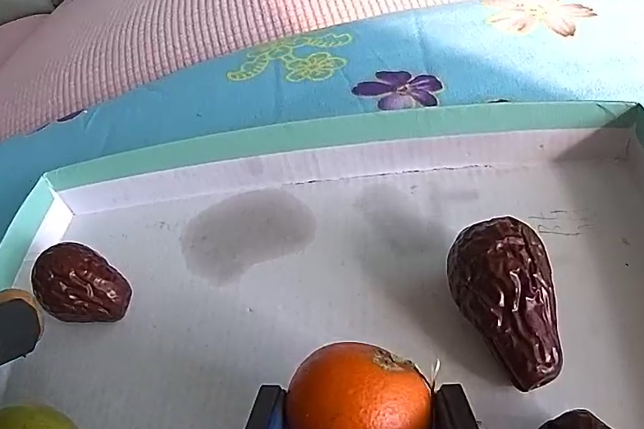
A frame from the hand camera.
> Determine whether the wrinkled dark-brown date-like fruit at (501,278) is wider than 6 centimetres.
No.
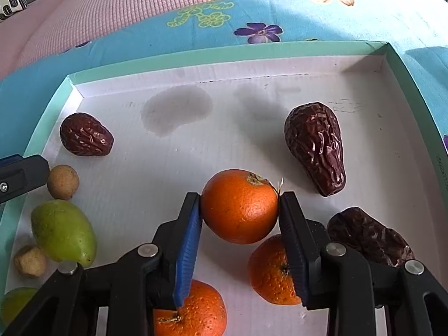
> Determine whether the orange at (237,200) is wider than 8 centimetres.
No.
